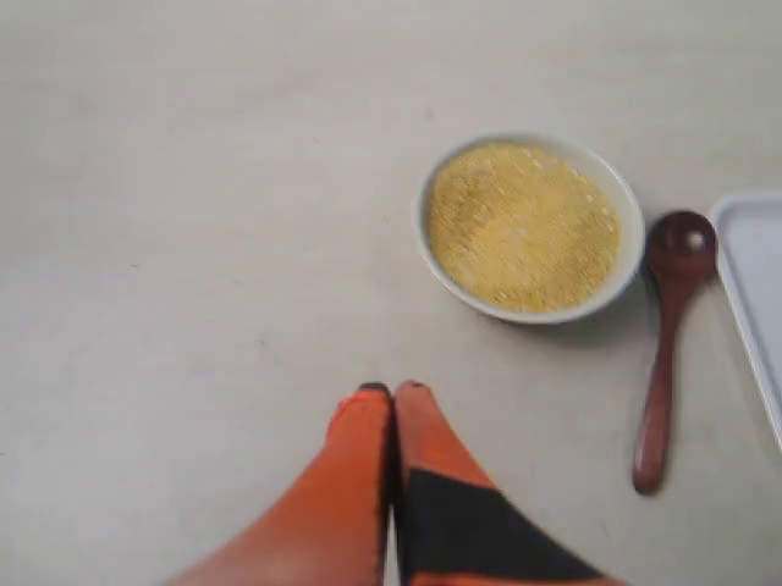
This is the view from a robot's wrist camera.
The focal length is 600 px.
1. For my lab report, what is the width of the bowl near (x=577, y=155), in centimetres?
Probably around 12.4 centimetres.
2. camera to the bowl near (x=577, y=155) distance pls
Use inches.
About 13.8 inches.
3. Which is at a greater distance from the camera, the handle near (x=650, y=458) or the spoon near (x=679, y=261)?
The spoon is farther.
